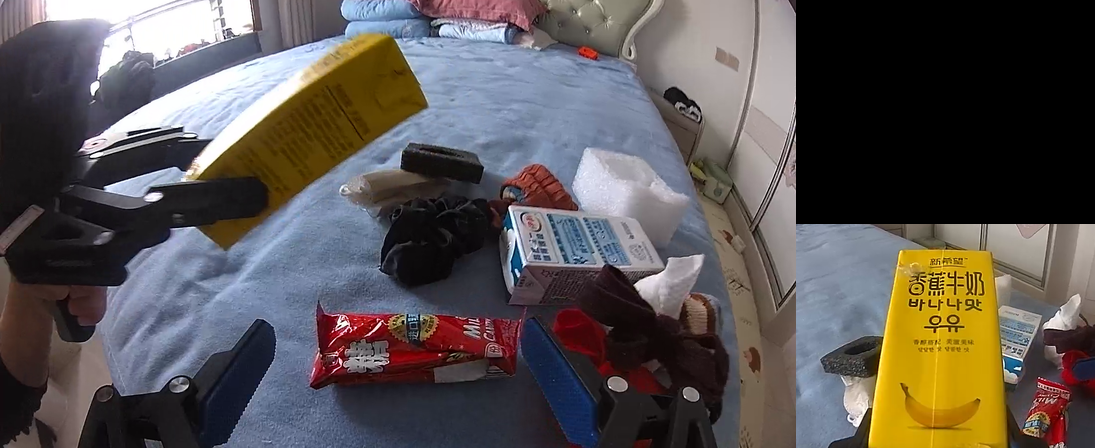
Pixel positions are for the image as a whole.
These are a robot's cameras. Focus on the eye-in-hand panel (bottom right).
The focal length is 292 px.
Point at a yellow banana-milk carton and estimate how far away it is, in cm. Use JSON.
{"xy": [941, 376], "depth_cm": 10.4}
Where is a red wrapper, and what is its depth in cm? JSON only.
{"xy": [1047, 417], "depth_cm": 20.0}
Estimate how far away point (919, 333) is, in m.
0.115
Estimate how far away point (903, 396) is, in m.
0.101
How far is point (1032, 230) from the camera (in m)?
1.544
